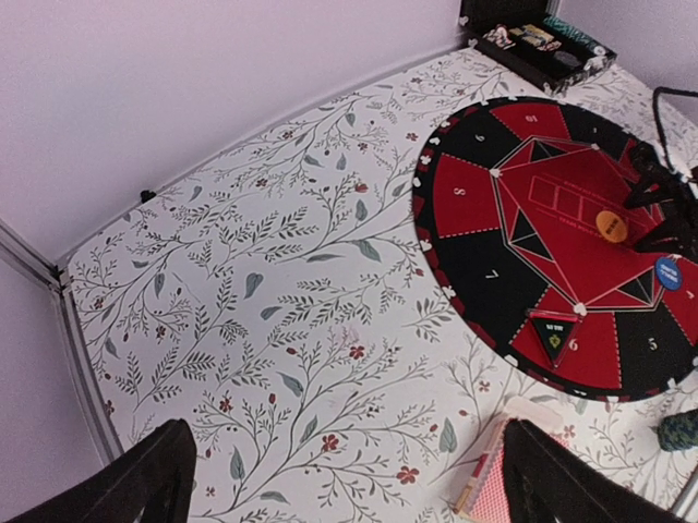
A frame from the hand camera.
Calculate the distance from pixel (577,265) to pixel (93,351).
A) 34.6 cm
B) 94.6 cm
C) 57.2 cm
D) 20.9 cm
C) 57.2 cm
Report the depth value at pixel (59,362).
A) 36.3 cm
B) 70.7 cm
A) 36.3 cm
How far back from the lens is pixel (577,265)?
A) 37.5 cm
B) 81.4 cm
A) 37.5 cm
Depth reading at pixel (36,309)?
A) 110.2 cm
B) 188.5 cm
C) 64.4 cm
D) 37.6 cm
D) 37.6 cm
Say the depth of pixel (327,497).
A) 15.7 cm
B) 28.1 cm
B) 28.1 cm
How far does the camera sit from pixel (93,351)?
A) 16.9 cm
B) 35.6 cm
B) 35.6 cm
